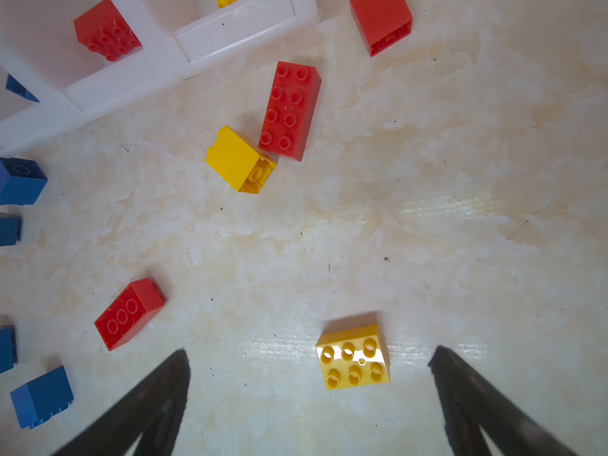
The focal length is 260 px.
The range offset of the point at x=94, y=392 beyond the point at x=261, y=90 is 0.079 m.
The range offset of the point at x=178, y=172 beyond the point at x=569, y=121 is 0.093 m.
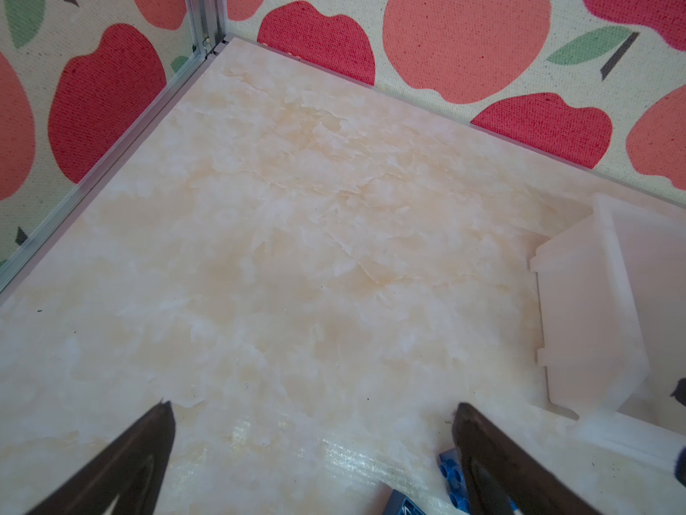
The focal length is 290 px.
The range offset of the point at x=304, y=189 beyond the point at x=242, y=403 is 0.095 m.
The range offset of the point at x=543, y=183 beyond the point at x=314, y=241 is 0.114 m.
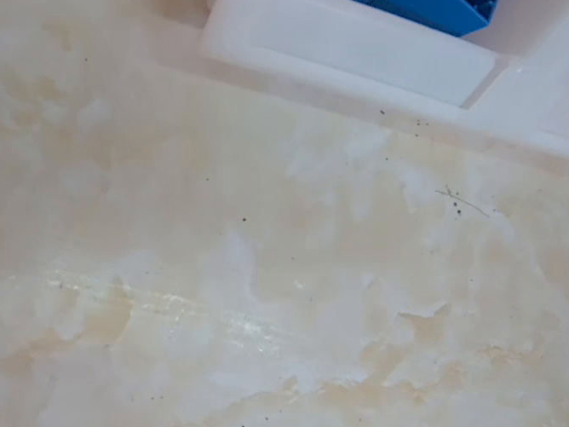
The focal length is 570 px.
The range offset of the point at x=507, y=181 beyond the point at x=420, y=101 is 0.070 m.
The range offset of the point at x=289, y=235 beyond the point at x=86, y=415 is 0.045 m.
